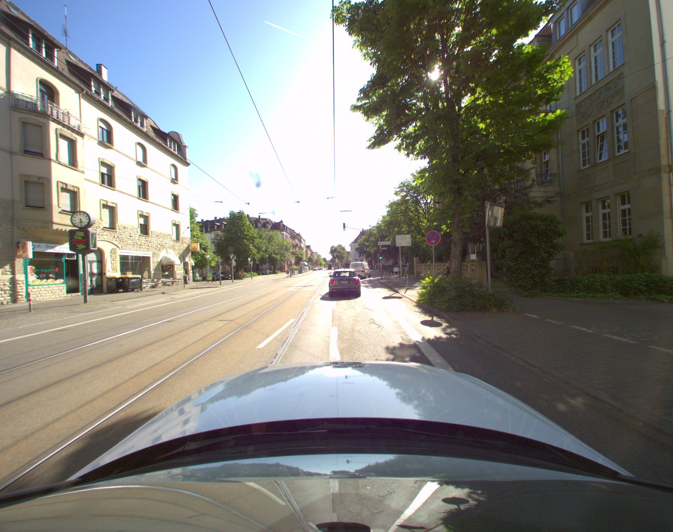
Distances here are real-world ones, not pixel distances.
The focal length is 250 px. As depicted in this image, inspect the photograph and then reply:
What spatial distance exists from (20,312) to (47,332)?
688 cm

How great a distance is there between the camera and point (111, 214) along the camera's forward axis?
21.1 m

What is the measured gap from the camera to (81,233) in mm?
13966

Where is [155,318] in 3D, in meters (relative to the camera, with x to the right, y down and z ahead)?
(-6.22, 1.79, 8.42)

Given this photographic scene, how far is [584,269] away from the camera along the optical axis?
12.0 metres

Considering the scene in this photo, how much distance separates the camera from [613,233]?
12370 mm

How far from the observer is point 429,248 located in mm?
25509

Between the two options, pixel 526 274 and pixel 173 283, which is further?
pixel 173 283

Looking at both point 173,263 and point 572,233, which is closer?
point 572,233

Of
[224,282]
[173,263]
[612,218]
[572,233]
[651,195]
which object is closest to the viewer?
[651,195]

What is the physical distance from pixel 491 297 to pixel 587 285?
188 inches

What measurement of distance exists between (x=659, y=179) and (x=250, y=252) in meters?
51.2

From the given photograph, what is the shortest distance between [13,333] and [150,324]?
427 cm

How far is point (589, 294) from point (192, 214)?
53.9 meters

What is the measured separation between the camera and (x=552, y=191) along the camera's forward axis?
15.0 meters

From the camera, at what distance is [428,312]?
26.5ft

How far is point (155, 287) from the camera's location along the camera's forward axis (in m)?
24.5

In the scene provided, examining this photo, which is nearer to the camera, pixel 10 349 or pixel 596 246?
pixel 10 349

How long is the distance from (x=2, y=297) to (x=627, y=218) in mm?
32309

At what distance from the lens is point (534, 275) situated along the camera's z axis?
991 cm

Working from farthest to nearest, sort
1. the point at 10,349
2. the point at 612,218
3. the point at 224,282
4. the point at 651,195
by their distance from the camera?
the point at 224,282 → the point at 612,218 → the point at 651,195 → the point at 10,349

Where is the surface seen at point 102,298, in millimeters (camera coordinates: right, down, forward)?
(-15304, 2120, 16178)

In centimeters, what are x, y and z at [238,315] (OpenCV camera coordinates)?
(-331, 164, 814)
